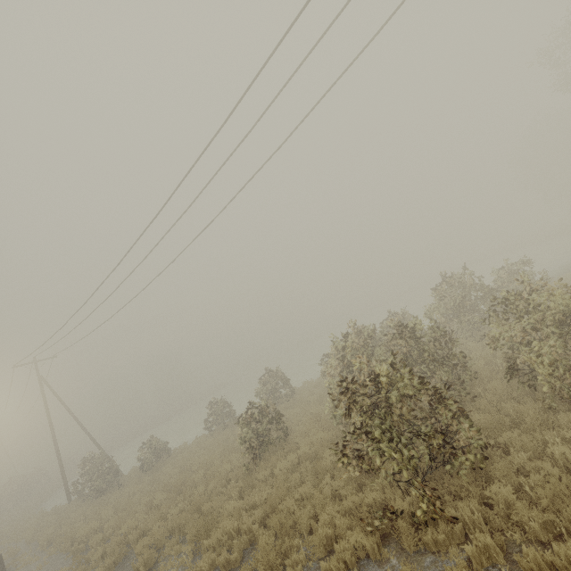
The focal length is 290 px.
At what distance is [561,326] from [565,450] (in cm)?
313

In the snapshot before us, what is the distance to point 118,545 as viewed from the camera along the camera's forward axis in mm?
10977

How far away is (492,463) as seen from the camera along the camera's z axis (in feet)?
20.9

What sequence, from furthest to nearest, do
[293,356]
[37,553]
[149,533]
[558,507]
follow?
[293,356] > [37,553] > [149,533] > [558,507]

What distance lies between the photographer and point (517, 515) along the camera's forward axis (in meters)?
4.81

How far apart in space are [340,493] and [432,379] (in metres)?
4.62

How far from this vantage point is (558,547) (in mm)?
4012

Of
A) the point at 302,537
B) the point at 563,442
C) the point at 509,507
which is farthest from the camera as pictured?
the point at 302,537

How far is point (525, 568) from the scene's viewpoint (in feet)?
13.2

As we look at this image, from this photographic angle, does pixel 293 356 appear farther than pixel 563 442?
Yes

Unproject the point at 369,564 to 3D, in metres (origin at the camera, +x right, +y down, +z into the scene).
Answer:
(1.60, 5.28, 5.41)

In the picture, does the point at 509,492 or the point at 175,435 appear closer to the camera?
the point at 509,492

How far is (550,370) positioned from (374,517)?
16.8 ft

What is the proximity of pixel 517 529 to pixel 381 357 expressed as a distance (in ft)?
17.7

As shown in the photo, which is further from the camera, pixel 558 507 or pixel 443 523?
pixel 443 523

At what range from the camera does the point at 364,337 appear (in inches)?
460

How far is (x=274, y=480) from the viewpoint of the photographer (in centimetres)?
1007

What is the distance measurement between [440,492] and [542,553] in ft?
7.57

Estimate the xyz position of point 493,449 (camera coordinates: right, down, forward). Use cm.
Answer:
(478, 376, 655)

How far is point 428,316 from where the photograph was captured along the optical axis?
15133 mm

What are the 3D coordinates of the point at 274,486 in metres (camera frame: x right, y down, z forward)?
(-0.36, 6.44, 9.14)
